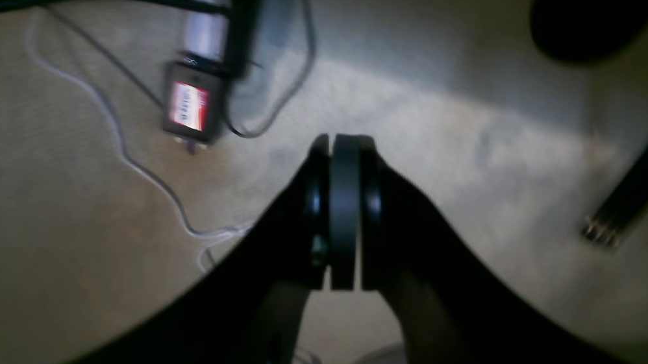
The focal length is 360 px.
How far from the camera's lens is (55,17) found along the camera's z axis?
2.190ft

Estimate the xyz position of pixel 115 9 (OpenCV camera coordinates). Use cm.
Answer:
(-36.4, -30.3, 65.8)

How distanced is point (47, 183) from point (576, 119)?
1131 millimetres

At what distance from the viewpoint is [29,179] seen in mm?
806

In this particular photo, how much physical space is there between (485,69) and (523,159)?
0.223 meters

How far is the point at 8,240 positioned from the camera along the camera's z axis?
874 millimetres

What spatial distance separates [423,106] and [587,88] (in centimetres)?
32.9

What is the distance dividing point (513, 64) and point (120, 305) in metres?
1.086

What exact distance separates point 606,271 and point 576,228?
18.0 centimetres

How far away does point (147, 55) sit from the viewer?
68.9 cm

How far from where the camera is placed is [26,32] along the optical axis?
679 millimetres

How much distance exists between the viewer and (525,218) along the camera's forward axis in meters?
0.806

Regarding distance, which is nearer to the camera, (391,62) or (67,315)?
(391,62)

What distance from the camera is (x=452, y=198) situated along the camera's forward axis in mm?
791

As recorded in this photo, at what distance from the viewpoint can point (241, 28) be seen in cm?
64.8

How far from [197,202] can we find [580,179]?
34.09 inches

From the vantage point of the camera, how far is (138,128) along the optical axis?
0.749 m

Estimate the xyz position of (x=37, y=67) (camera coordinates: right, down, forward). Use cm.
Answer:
(-53.1, -21.2, 70.4)

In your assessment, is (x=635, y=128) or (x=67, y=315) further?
(x=67, y=315)

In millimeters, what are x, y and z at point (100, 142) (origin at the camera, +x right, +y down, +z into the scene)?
(-456, -80, 766)
